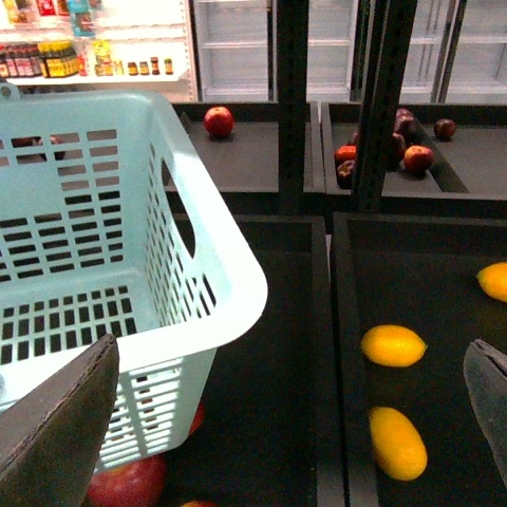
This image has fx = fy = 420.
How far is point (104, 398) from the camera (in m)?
0.090
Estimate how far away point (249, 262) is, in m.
0.225
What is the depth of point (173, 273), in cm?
34.6
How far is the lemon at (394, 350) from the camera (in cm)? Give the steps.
Real size: about 6.0 cm
Opposite edges: (394, 324), (394, 367)
Size in the image = 367 - 324 = 43 px
Distance from the camera = focal length * real size / size in the image = 420 * 6.0 / 43 = 58.6 cm
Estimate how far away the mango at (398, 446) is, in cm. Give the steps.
Real size: about 7.7 cm
Opposite edges: (393, 408), (404, 480)
Size in the image = sqrt((404 - 393)^2 + (480 - 408)^2) = 73 px
Distance from the camera = focal length * real size / size in the image = 420 * 7.7 / 73 = 44.3 cm
